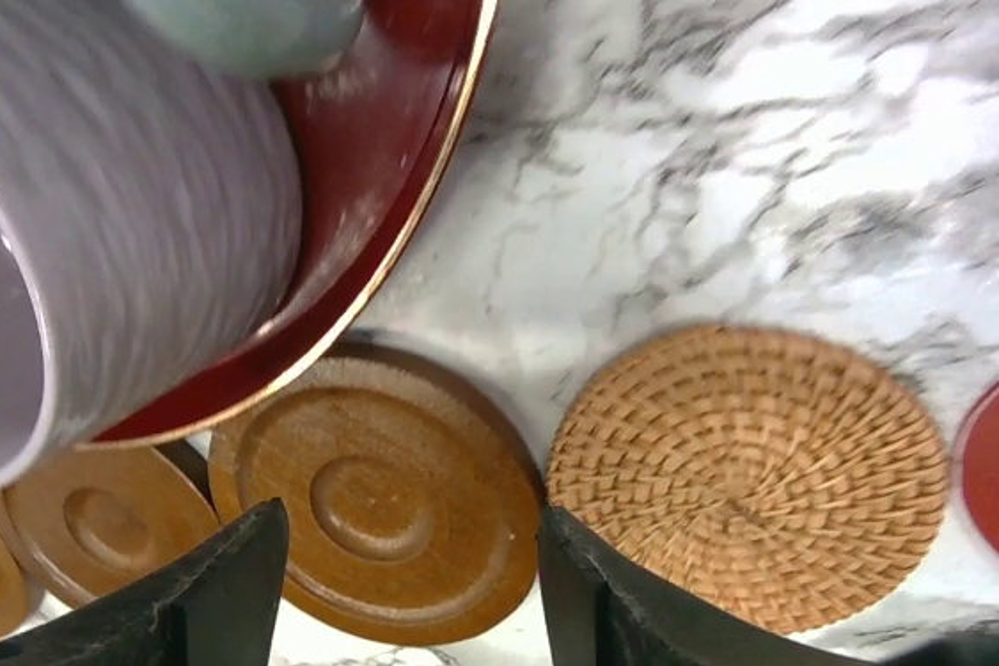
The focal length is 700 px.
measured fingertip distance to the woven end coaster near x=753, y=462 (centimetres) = 9
